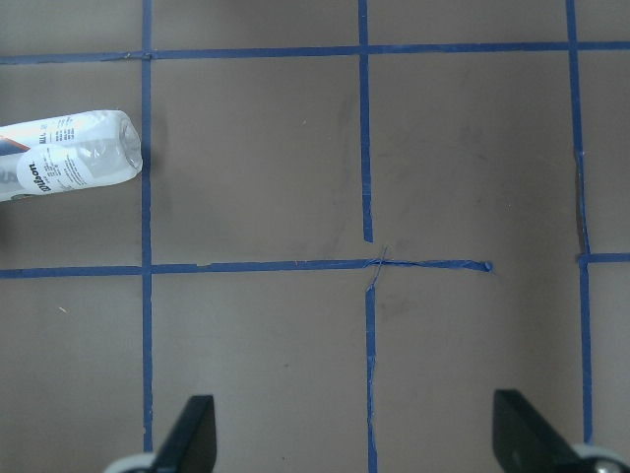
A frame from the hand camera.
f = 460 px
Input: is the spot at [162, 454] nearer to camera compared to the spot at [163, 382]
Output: Yes
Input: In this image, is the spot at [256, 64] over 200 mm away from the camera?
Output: Yes
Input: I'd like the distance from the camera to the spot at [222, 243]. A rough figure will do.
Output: Roughly 504 mm
